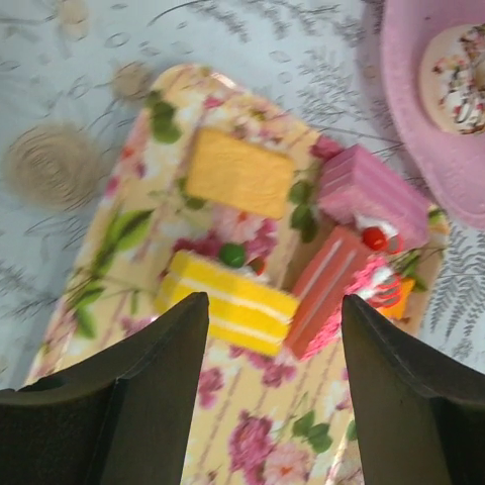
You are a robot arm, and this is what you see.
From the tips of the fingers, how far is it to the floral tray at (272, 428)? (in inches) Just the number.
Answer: 5.6
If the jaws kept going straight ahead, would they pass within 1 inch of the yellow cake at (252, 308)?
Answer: no
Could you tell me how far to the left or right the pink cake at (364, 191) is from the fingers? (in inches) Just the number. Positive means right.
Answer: +1.8
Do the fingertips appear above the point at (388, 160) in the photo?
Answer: no
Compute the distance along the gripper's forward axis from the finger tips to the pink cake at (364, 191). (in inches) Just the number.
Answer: 3.5
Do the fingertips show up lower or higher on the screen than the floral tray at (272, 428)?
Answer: higher
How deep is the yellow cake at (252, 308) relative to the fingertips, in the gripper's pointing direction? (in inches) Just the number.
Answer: 1.3
